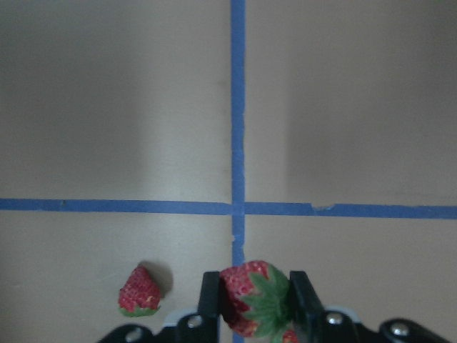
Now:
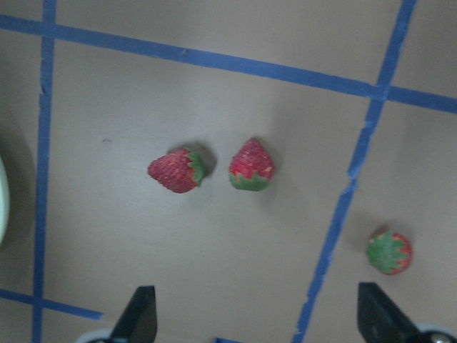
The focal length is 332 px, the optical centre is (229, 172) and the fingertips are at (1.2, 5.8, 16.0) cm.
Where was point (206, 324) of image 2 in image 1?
out of view
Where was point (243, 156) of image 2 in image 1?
[126, 290]
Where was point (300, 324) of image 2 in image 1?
out of view
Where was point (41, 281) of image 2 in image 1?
out of view
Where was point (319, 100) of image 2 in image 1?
[188, 224]
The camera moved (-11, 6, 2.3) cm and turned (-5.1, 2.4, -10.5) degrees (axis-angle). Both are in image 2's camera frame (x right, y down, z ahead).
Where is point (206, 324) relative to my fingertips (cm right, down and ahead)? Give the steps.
Same point in image 1: out of view, so can't triangulate
Depth ≈ 29.3 cm
Right of the camera = (x - centre x) · depth / focal length = (206 - 229) · 29.3 / 332 = -2.0 cm
Down from the camera = (y - centre y) · depth / focal length = (324 - 172) · 29.3 / 332 = 13.4 cm
From the fingertips = (right, down, depth) - fingertips = (-2.0, 13.4, 29.3) - (1.2, 5.8, 16.0) = (-3.2, 7.6, 13.3) cm
If I closed now, would that point be between the fingertips? no
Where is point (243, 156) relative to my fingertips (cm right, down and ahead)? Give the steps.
Same point in image 1: (126, 290)
Lens distortion: small
With the camera's turn undone = (126, 290) rotated by (5.1, -2.4, 10.5) degrees = (96, 238)
Parallax in x = 96 - 243 = -147 px
Pixels from centre = 96 - 229 = -133 px
Depth = (focal length · move right - pixels from centre · move ahead) / parallax = (332 · (-11) - (-133) · 2.3) / (-147) = (-3652 - (-305.9)) / (-147) = -3346.1 / (-147) = 22.8 cm
Right of the camera = (x - centre x) · depth / focal length = (243 - 229) · 22.8 / 332 = 1.0 cm
Down from the camera = (y - centre y) · depth / focal length = (156 - 172) · 22.8 / 332 = -1.1 cm
From the fingertips = (right, down, depth) - fingertips = (1.0, -1.1, 22.8) - (1.2, 5.8, 16.0) = (-0.2, -6.9, 6.8) cm
If I closed now, would that point be between the fingertips? no
